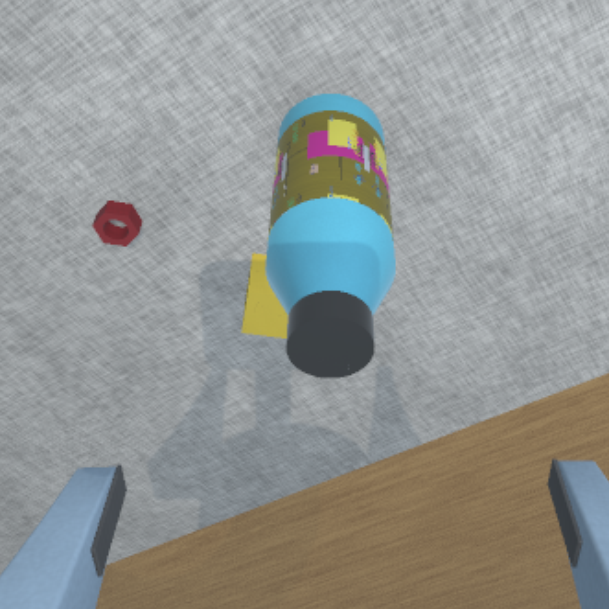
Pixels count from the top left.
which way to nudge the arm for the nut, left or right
left
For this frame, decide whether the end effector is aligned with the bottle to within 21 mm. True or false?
False.
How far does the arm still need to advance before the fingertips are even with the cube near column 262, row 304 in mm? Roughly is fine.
234
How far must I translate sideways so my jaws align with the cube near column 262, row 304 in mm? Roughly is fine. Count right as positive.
-40
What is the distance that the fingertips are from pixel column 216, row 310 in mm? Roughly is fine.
318
